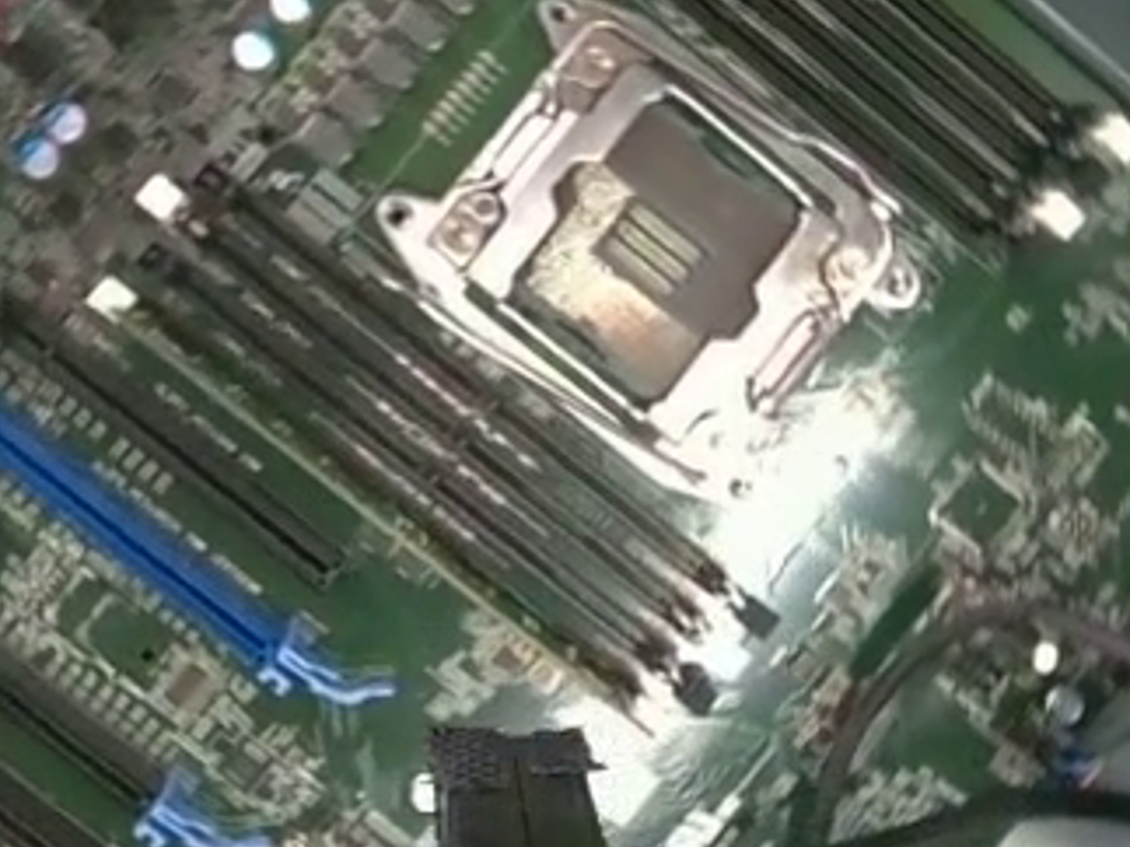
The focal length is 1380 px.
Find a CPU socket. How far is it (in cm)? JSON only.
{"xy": [652, 250], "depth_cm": 29.8}
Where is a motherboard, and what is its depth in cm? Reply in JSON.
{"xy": [484, 260], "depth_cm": 29.0}
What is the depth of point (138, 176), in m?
0.292
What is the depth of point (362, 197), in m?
0.297
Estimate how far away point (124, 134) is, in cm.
29.4
